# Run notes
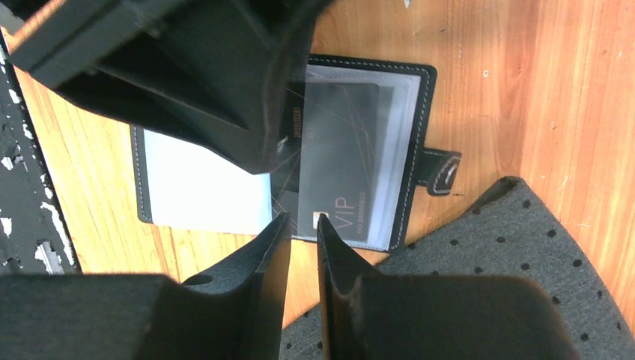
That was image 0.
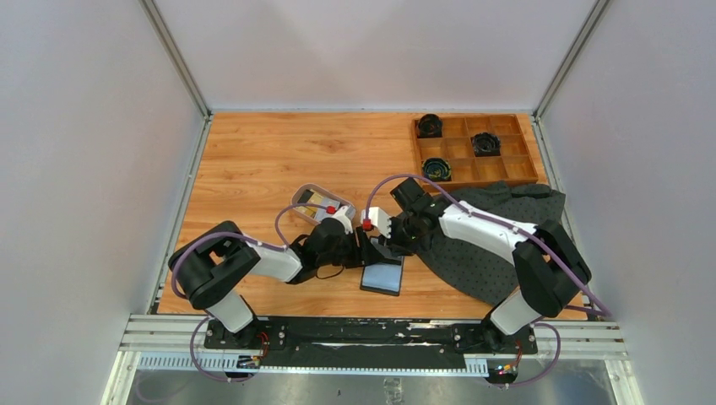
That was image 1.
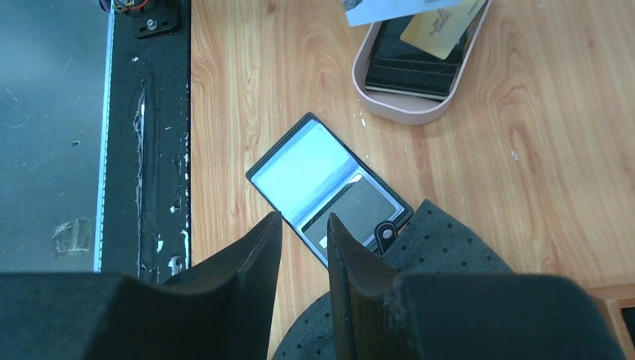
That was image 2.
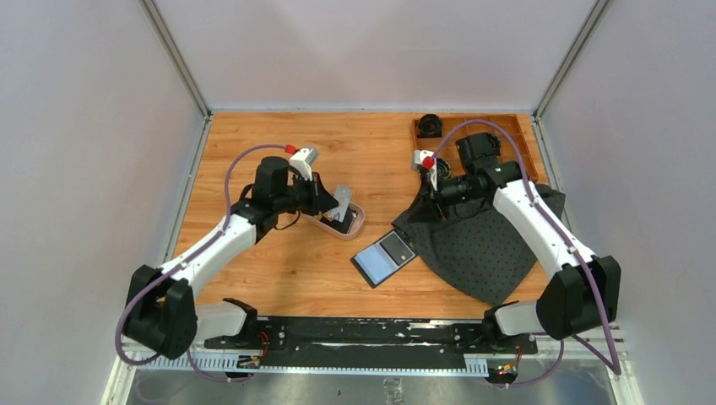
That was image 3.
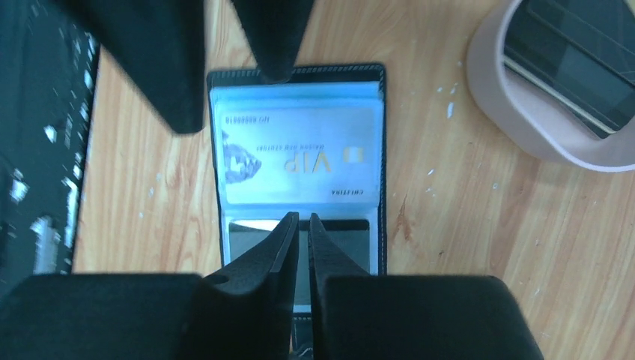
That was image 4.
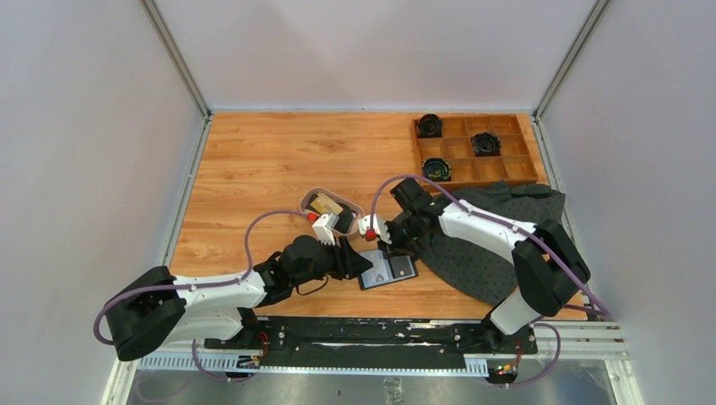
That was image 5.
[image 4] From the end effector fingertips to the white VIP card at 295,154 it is 5.1 cm.
